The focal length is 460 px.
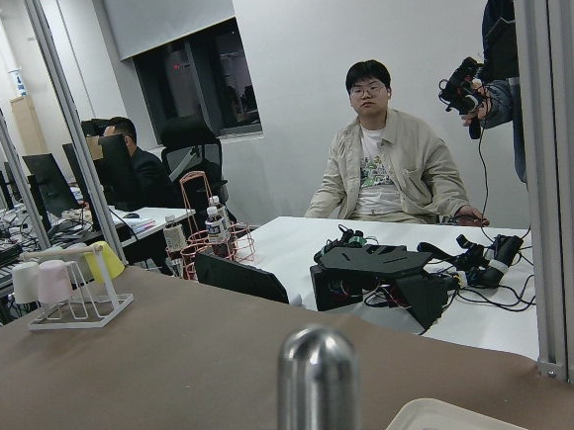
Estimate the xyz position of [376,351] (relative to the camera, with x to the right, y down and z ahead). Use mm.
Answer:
(143, 218, 738)

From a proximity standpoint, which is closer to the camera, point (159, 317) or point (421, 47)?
point (159, 317)

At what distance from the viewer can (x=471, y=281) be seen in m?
1.037

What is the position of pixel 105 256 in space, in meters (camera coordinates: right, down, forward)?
(-0.433, 0.099, 1.084)

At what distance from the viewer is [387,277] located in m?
0.934

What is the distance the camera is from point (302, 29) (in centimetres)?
285.8

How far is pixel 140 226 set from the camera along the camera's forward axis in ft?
7.090

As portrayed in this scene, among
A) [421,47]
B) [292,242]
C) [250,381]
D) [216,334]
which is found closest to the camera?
[250,381]

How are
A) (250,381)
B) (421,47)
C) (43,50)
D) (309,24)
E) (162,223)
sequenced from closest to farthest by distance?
(250,381) < (43,50) < (162,223) < (421,47) < (309,24)

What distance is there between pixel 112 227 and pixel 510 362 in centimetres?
109.7

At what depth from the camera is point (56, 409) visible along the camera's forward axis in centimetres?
77.7

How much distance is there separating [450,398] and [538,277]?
19.5 cm

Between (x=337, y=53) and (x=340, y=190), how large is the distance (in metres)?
1.013

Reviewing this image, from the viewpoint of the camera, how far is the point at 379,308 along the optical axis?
3.461 feet

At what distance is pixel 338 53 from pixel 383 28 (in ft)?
1.073

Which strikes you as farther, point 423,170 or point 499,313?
point 423,170

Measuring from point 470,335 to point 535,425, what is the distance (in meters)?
0.362

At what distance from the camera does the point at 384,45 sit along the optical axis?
8.416 ft

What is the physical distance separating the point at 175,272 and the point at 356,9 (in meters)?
1.976

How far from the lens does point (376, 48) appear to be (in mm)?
2600

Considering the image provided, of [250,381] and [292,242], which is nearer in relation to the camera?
[250,381]

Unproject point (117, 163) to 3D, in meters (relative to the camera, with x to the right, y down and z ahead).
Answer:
(-0.764, -0.232, 2.041)

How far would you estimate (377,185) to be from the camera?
208.4 centimetres
